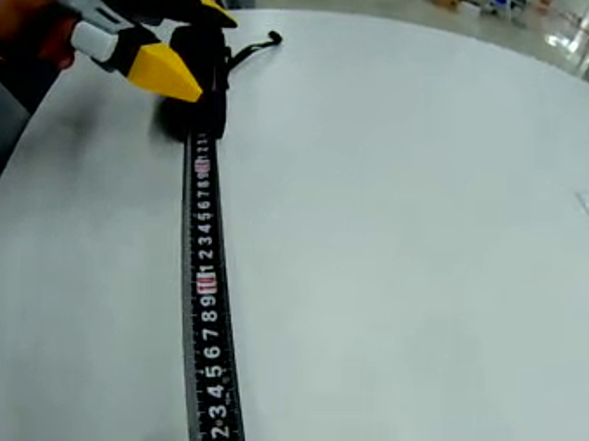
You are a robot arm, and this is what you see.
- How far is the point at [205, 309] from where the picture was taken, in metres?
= 0.177
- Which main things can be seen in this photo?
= Tape measure, yellow-tipped gripper, white table
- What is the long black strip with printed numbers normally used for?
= Measuring lengths
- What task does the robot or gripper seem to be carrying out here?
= It seems to be handling a tape measure that is extended across a table.
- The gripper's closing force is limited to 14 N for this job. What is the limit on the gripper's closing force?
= 14 N
